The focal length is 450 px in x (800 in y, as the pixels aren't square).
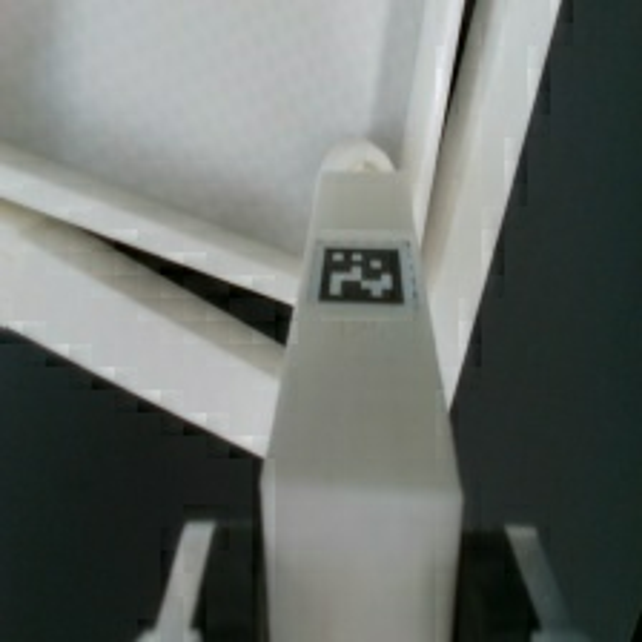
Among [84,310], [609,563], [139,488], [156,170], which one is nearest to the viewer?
[84,310]

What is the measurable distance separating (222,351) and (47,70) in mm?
93

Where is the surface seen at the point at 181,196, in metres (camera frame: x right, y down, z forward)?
(-0.061, -0.029, 0.193)

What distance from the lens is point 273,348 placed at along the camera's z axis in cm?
18.8

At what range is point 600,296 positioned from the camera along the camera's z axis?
0.767ft

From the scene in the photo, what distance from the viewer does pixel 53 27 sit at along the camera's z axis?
0.18 metres

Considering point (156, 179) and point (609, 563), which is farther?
point (609, 563)

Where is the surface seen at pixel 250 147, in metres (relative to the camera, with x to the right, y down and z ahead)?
(-0.032, -0.041, 0.195)

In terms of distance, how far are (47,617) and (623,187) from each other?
303mm

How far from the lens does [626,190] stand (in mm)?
227

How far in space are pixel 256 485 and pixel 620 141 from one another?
0.661 feet

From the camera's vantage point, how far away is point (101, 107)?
0.602 feet

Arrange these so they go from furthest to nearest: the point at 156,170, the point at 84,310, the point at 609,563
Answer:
the point at 609,563
the point at 156,170
the point at 84,310

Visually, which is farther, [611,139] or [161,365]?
[611,139]

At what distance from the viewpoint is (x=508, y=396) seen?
234 mm

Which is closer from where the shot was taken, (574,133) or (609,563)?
(574,133)

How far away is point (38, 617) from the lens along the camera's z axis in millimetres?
213

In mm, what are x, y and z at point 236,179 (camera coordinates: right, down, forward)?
(-39, -33, 196)

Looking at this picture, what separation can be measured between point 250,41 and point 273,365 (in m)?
0.08

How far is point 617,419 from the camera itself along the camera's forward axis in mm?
247

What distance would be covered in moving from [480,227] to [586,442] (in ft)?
0.37

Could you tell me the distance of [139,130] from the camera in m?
0.19

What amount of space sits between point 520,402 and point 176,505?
17.5cm
